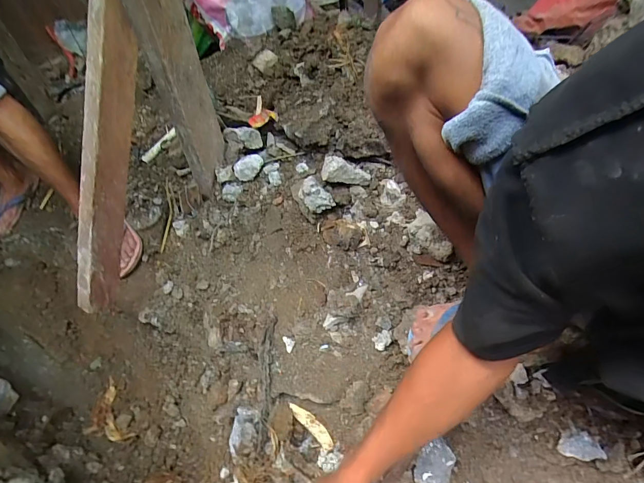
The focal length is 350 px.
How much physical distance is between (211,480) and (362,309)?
449mm

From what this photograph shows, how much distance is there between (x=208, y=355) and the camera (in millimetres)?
818

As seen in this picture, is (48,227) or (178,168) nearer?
(178,168)

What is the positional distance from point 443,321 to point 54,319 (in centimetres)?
116.7

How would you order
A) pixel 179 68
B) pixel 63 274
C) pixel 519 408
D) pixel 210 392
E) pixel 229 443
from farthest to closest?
pixel 63 274 > pixel 210 392 > pixel 229 443 > pixel 179 68 > pixel 519 408

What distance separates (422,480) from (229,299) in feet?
1.581

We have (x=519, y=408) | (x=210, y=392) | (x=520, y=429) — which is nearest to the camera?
(x=519, y=408)

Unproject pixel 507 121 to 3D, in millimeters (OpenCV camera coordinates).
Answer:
(162, -105, 307)

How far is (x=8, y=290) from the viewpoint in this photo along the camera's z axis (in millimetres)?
1127

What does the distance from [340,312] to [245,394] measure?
11.19 inches

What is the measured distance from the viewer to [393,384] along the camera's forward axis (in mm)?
607

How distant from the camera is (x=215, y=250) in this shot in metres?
0.816

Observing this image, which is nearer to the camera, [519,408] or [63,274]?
[519,408]

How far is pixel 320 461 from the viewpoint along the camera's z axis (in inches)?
24.23

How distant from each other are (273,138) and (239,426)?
0.646 m

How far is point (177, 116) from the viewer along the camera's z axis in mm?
705

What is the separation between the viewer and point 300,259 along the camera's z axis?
0.732m

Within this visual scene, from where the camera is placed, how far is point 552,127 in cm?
20.3

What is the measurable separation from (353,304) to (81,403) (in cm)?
84.4

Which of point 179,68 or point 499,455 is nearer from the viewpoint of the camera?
point 499,455

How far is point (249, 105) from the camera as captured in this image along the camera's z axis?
977mm

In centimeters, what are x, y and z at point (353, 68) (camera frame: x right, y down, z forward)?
(7.8, -42.6, 86.5)

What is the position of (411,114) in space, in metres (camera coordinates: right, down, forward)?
(0.088, -0.124, 0.345)
